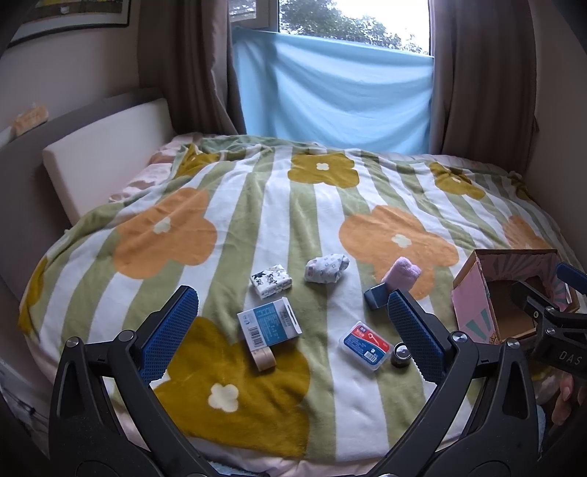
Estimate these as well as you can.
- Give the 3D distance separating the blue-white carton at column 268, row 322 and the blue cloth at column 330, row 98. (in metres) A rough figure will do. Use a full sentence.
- Measured in 3D, the distance from the blue-white carton at column 268, row 322 to the blue cloth at column 330, row 98 is 1.11 metres.
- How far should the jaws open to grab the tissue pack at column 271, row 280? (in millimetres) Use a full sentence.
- The tissue pack at column 271, row 280 measures 63 millimetres across.
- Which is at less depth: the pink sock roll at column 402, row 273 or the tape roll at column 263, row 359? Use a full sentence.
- Of the pink sock roll at column 402, row 273 and the tape roll at column 263, row 359, nearest the camera position is the tape roll.
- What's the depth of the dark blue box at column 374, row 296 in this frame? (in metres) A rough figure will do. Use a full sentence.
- The range from the camera to the dark blue box at column 374, row 296 is 0.35 metres.
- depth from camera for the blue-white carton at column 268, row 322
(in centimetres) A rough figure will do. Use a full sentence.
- From the lens, the blue-white carton at column 268, row 322 is about 33 centimetres away.
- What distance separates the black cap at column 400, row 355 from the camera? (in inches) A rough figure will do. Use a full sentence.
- Along the camera's viewing axis, the black cap at column 400, row 355 is 11 inches out.
